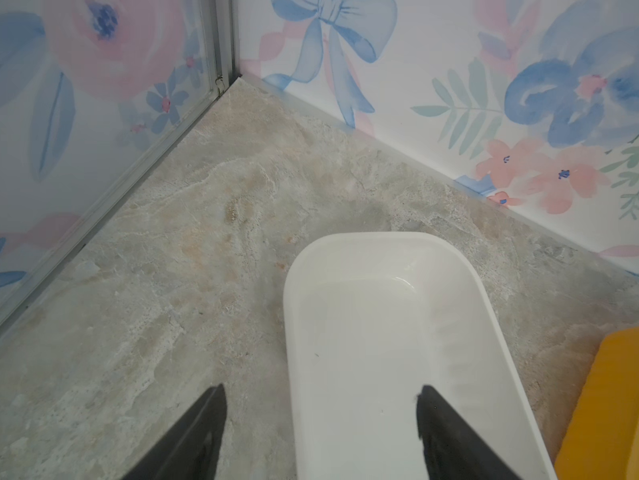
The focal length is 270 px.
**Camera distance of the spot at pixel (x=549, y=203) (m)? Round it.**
0.36 meters.

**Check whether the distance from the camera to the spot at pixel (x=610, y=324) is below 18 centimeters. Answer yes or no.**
No.

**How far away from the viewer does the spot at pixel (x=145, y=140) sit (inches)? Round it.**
13 inches.

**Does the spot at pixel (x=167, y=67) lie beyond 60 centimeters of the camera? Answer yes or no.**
No.

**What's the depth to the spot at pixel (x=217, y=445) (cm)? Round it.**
8 centimeters.

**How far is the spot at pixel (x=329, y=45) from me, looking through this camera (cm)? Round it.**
32 centimeters.

